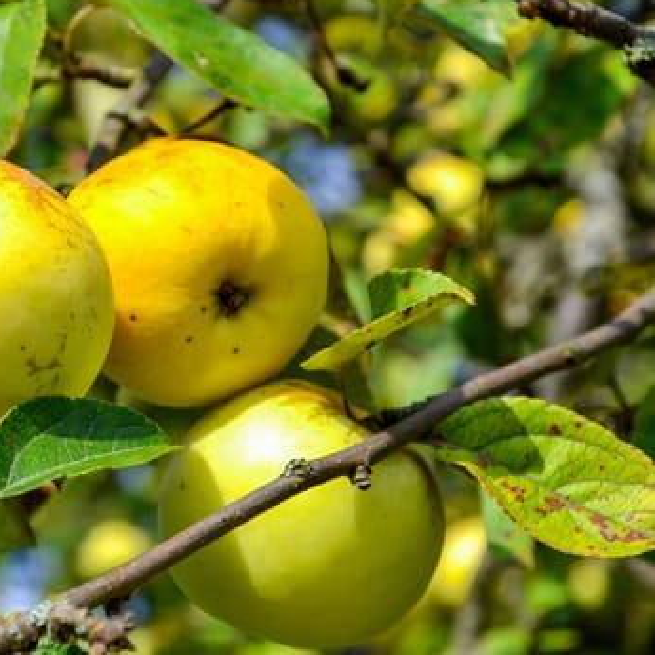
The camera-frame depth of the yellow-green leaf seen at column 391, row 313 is 57 centimetres.
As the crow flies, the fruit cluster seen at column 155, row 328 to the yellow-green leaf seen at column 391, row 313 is 6 centimetres.
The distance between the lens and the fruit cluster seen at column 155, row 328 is 59 centimetres.
